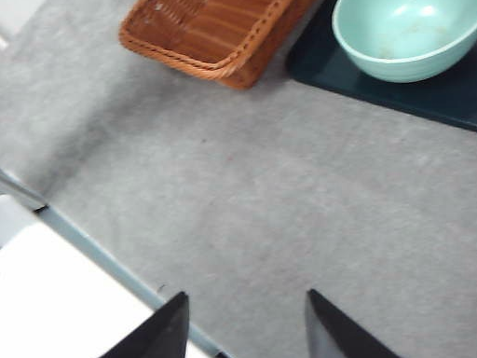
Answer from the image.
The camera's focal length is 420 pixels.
[INFO] the wicker basket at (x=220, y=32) vertical alignment error from the gripper axis, hand camera: up by 8.1 centimeters
[INFO] lateral correction for the teal bowl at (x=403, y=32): right by 14.6 centimeters
[INFO] the wicker basket offset from gripper (L/R): left by 2.9 centimeters
[INFO] fingertip approach offset of the wicker basket: 42.8 centimeters
[INFO] remaining TCP advance to the teal bowl: 31.6 centimeters
[INFO] the teal bowl vertical misalignment, end effector frame: up by 7.9 centimeters
